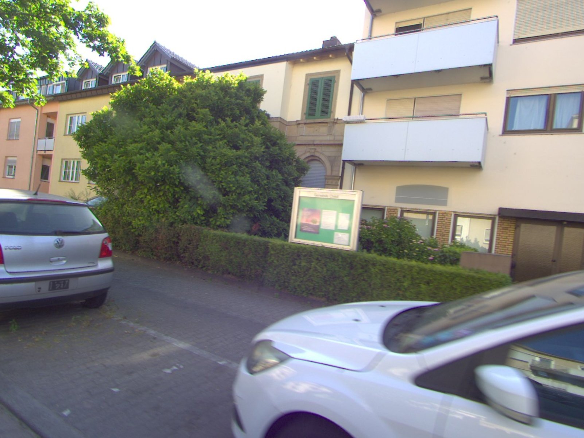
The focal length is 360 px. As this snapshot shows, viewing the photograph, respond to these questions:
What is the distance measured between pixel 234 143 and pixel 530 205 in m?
8.93

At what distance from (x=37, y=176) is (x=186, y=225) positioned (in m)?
24.9

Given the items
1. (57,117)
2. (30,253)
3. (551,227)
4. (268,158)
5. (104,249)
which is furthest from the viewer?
(57,117)

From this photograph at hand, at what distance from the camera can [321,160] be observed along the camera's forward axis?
574 inches

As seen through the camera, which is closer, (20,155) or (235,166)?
(235,166)

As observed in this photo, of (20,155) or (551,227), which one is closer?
(551,227)

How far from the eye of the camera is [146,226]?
8.32 metres

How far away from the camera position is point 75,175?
2392cm

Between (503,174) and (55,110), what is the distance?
1115 inches

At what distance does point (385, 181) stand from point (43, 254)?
37.0 feet

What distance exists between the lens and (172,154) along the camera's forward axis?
743 cm

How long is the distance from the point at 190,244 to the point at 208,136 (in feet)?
8.17

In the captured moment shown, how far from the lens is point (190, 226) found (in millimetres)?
7808

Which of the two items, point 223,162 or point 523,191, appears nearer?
point 223,162

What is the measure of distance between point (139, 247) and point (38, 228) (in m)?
5.03

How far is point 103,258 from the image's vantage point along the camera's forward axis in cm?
450

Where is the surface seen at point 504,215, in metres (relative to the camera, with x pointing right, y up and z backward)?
(6.05, 0.09, -10.49)

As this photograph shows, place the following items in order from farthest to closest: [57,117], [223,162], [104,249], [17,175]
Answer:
[17,175] > [57,117] > [223,162] > [104,249]

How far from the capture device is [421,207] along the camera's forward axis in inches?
493

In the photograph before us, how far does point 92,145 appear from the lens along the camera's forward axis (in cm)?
906

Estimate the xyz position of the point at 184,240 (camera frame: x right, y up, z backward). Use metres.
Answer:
(-2.36, -0.46, -7.80)

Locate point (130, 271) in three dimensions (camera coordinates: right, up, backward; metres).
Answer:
(-3.44, -1.07, -7.56)

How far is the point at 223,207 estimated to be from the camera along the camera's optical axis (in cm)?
845
